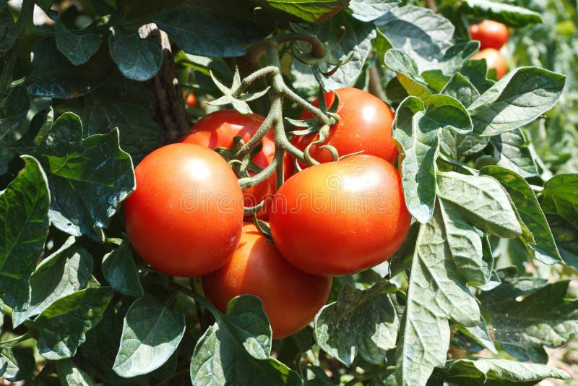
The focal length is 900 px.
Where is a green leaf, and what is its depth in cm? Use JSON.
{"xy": [85, 176], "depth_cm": 47.4}
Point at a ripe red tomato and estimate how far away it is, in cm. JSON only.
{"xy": [340, 215], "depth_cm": 46.6}
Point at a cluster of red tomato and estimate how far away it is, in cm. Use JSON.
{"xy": [295, 214], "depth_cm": 47.3}
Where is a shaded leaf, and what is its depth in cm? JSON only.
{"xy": [56, 279], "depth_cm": 47.2}
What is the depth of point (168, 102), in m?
0.58
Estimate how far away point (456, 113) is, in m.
0.49
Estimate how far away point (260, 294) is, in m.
0.49
